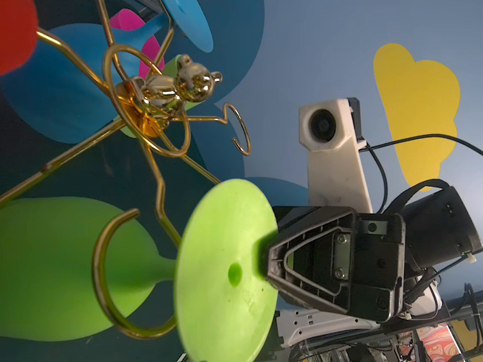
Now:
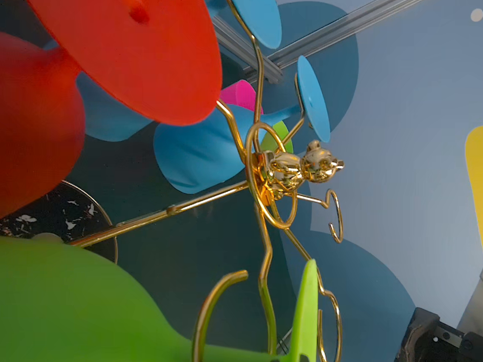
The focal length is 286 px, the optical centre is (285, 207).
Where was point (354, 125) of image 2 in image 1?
[268, 61]
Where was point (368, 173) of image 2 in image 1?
[290, 109]
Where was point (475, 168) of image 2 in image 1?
[384, 87]
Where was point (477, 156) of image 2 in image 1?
[385, 76]
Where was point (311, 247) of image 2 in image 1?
hidden
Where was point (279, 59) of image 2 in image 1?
out of view
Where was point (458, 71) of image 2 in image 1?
out of view
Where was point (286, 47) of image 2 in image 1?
out of view
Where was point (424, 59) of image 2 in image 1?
out of view
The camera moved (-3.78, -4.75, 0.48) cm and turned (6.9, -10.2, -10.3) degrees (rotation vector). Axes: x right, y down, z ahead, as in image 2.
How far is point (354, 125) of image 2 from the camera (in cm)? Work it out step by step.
Match in image 1: (268, 61)
Lens distortion: small, but non-square pixels can throw off triangulation
Depth by eye ≈ 77.8 cm
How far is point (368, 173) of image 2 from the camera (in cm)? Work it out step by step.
Match in image 1: (290, 109)
Lens distortion: small, but non-square pixels can throw off triangulation
Depth by eye ≈ 77.5 cm
